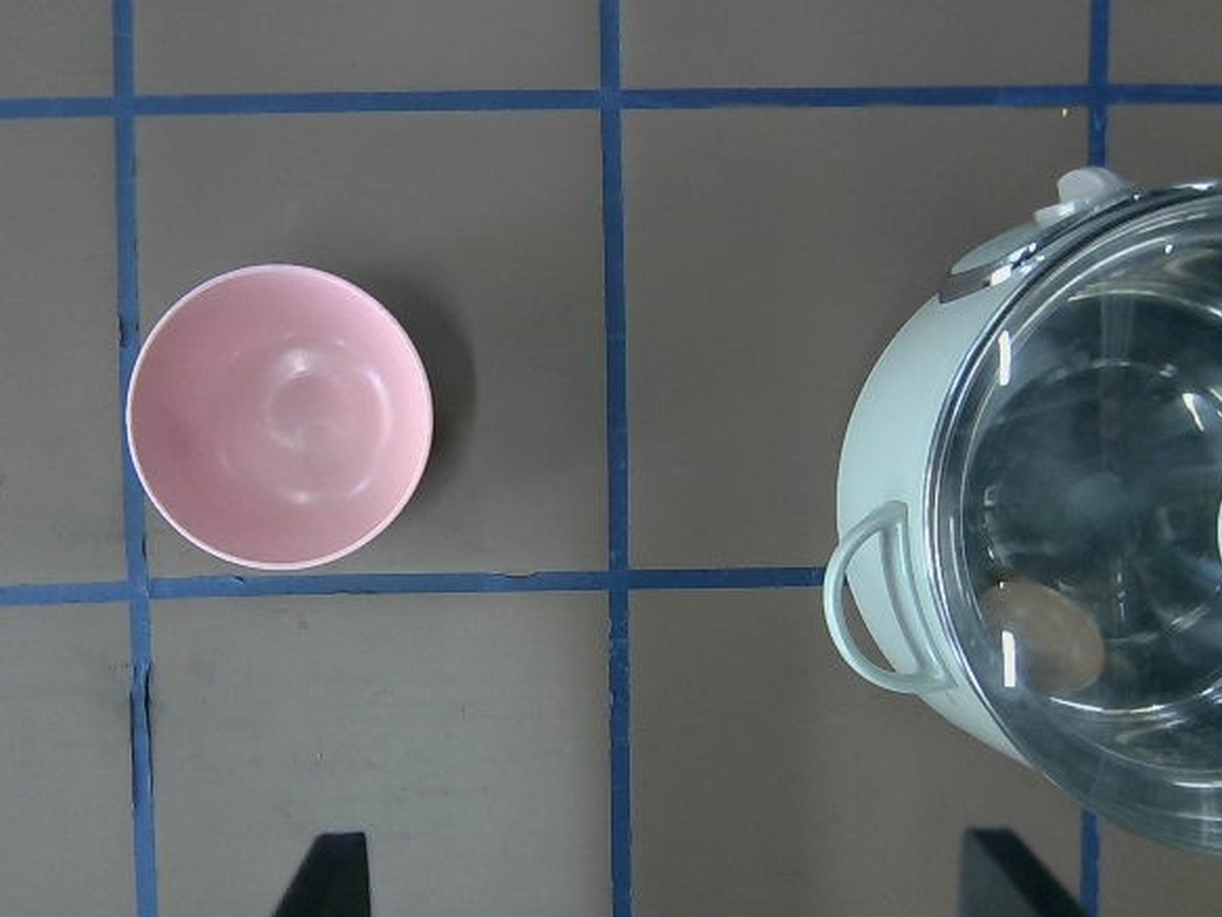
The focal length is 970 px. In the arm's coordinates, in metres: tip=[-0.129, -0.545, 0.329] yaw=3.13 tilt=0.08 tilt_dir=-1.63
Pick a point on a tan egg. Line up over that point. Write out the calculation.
Tan egg: pixel (1059, 658)
Spot straight below the gripper: (605, 606)
Offset right in the picture ≈ 0.195 m
Offset up in the picture ≈ -0.015 m
Picture right, in the arm's axes = (cos(yaw), sin(yaw)) = (cos(3.13), sin(3.13)) = (-1.000, 0.012)
Picture up, in the arm's axes = (-sin(yaw), cos(yaw)) = (-0.012, -1.000)
Move = offset right × picture right + offset up × picture up = 0.195 × (-1.000, 0.012) + (-0.015) × (-0.012, -1.000) = (-0.195, 0.017) m
New position = tip + move = (-0.129, -0.545) + (-0.195, 0.017) = (-0.324, -0.528) m
Distance to move = √((-0.195)² + 0.017²) = 0.196 m
Lined up before moving (within 0.02 m)? 0.196 ≥ 0.02, so no
